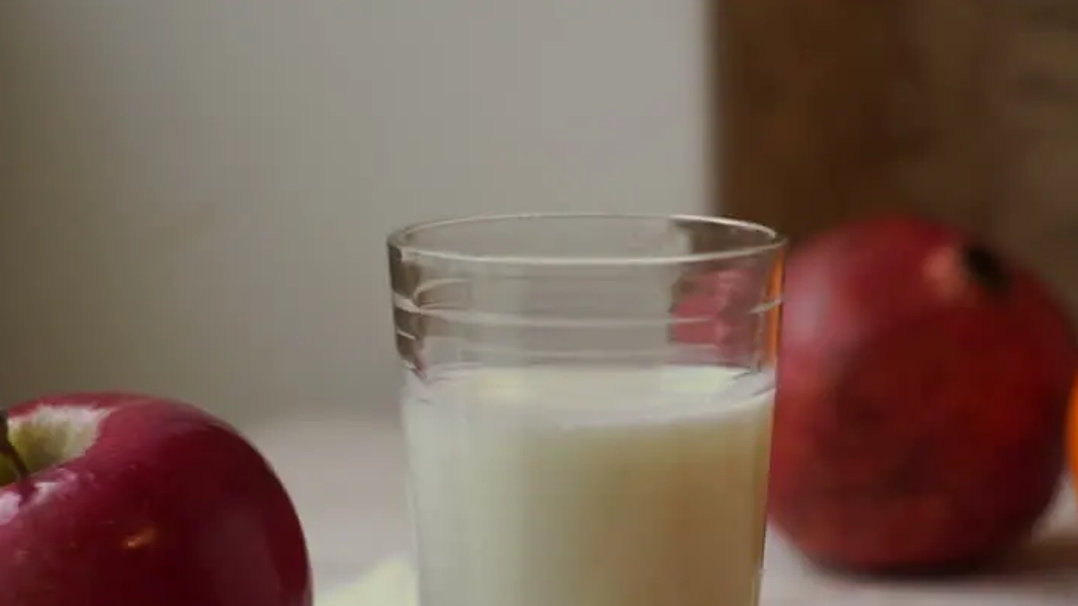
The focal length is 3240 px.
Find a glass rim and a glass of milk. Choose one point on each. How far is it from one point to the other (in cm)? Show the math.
Glass rim: pixel (691, 258), depth ≈ 53.7 cm
Glass of milk: pixel (589, 521), depth ≈ 54.0 cm
Gap across the image ≈ 4.7 cm
Depth gap = 54.0 - 53.7 = 0.3 cm
Distance = √(gap across the image² + depth gap²) = √(4.7² + 0.3²) = 4.7 cm
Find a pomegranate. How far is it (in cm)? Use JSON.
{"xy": [917, 399], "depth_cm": 77.1}
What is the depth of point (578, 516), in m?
0.540
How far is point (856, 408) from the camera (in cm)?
77.0
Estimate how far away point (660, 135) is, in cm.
99.9
